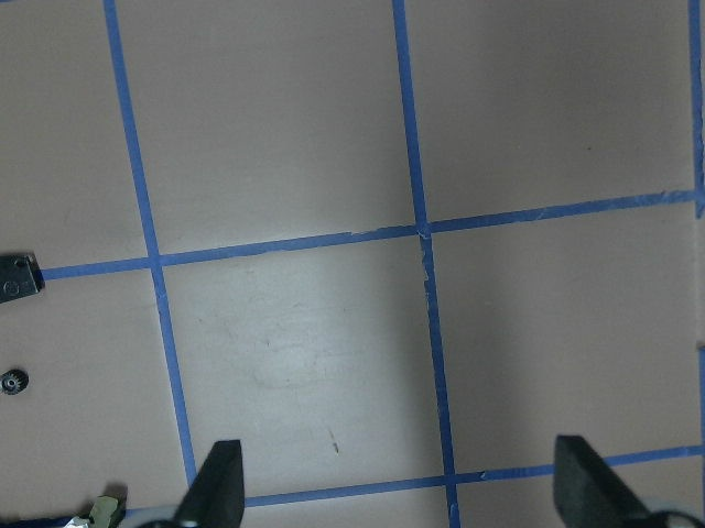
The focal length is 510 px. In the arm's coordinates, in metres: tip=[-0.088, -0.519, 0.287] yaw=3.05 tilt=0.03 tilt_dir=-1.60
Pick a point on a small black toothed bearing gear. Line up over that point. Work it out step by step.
Small black toothed bearing gear: pixel (15, 380)
Where the gripper would land: (372, 302)
Offset right in the image: about -0.325 m
Offset up in the image: about -0.063 m
Image right, in the arm's axes = (cos(yaw), sin(yaw)) = (cos(3.05), sin(3.05)) = (-0.996, 0.091)
Image up, in the arm's axes = (-sin(yaw), cos(yaw)) = (-0.091, -0.996)
Move = offset right * image right + offset up * image up = -0.325 * (-0.996, 0.091) + (-0.063) * (-0.091, -0.996) = (0.329, 0.033) m
Target = tip + move = (-0.088, -0.519) + (0.329, 0.033) = (0.241, -0.486) m
Distance to move = sqrt(0.329^2 + 0.033^2) = 0.331 m
Lined up already (within 0.02 m)? 0.331 >= 0.02, so no
